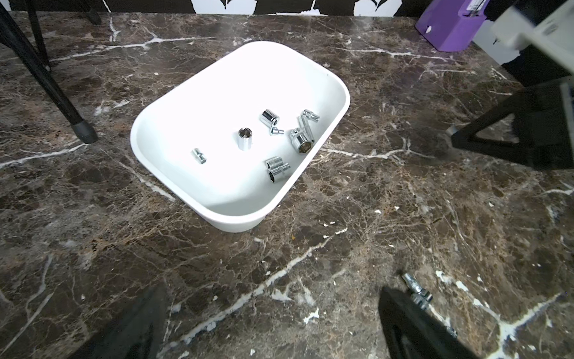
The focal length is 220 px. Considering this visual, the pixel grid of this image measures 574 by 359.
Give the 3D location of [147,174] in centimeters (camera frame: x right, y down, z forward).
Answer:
(-16.5, -0.5, 25.5)

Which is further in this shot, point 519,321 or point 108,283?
point 519,321

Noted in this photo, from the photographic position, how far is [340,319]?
22.4 cm

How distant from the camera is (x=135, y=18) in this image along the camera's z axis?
1.284 feet

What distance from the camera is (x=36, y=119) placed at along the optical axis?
0.261 metres

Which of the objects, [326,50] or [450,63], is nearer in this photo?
[326,50]

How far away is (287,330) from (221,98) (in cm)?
26.8

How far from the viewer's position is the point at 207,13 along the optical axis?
1.507 ft

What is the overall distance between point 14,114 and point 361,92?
1.645 feet

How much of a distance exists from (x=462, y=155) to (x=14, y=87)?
0.659 m

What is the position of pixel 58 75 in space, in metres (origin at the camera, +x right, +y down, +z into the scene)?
(-0.330, -0.140, 0.299)

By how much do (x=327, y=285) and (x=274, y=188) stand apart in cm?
11.3

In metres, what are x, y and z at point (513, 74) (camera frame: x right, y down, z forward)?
(0.566, -0.247, 0.582)

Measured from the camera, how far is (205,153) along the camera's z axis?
27.8 centimetres

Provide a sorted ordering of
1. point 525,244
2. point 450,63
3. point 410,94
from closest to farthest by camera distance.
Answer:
point 525,244
point 410,94
point 450,63

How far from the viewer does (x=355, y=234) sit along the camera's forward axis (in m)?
0.270

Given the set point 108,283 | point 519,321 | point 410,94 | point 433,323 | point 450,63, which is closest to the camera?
point 433,323

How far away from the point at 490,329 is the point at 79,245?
42.3cm

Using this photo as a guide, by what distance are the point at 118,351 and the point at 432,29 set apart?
2.334 ft

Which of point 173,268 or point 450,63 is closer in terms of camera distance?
point 173,268

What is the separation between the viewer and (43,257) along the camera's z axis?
19.8 cm

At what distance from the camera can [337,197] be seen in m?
0.290

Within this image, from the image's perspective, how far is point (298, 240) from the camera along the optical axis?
0.253 m
